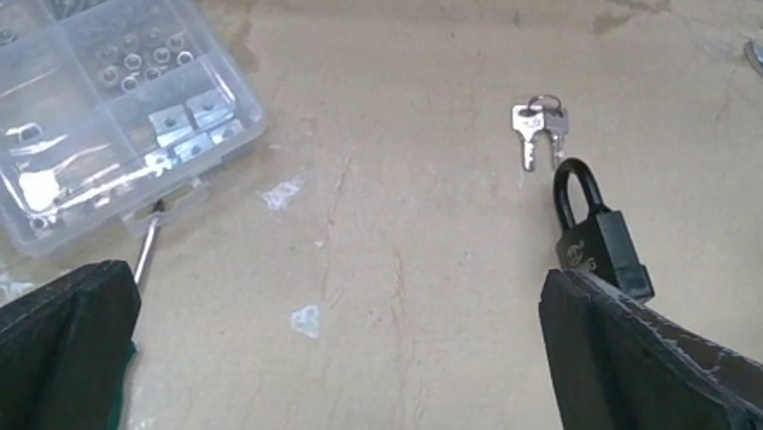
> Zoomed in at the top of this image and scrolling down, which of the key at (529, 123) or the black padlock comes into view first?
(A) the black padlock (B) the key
(B)
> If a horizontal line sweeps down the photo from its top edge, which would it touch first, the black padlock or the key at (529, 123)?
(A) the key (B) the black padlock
(A)
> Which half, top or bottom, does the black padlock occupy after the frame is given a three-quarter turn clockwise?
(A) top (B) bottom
(A)
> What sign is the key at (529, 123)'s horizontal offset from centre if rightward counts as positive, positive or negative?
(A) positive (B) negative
(A)
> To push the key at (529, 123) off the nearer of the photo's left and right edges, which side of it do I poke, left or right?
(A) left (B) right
(A)
